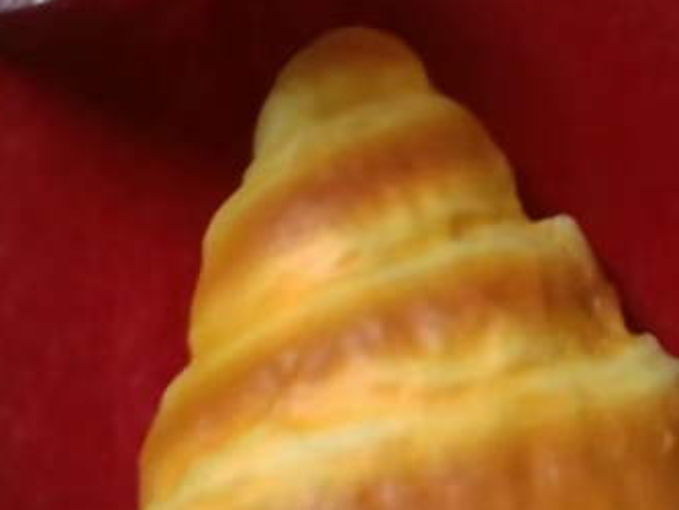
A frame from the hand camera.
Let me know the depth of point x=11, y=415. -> approximately 191mm
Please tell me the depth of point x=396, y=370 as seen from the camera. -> approximately 142mm
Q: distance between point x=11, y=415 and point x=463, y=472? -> approximately 84mm
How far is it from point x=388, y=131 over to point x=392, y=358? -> approximately 34mm
